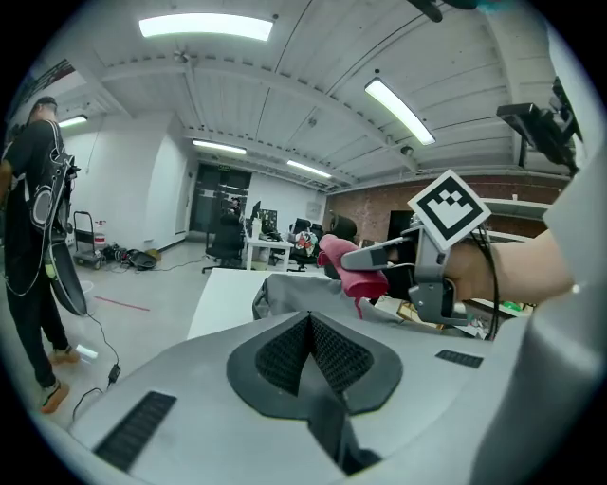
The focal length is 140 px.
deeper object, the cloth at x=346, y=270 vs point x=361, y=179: point x=361, y=179
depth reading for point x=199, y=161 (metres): 3.71
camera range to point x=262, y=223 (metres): 1.89
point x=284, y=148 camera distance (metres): 3.17
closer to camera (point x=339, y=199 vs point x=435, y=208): point x=435, y=208
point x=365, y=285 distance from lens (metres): 0.19
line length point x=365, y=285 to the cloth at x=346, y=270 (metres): 0.04
